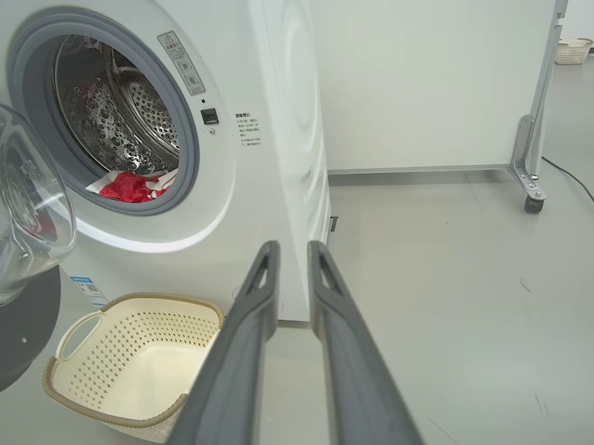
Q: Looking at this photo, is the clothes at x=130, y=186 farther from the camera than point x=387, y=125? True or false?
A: False
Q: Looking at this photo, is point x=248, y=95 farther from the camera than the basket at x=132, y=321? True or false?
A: False
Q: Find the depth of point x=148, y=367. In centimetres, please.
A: Approximately 61.3 cm
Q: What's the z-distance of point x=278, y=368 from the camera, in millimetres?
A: Approximately 586 mm
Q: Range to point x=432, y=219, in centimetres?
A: Approximately 93.6 cm
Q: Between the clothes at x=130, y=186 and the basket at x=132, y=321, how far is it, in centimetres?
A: Approximately 28.2 cm
